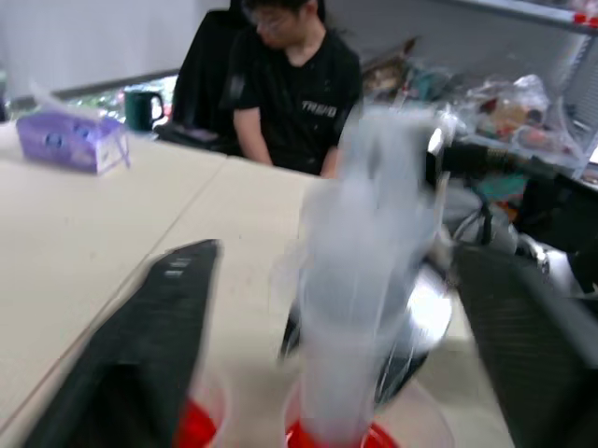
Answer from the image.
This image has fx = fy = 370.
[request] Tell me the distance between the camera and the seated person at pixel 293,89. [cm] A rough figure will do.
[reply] 106 centimeters
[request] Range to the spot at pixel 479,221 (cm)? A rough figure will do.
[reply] 28 centimeters
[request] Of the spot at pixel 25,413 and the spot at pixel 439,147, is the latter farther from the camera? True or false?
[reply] False
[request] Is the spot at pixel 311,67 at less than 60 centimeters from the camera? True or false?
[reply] False
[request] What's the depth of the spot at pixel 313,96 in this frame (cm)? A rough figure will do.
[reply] 106 centimeters
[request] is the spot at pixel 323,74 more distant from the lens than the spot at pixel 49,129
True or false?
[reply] True
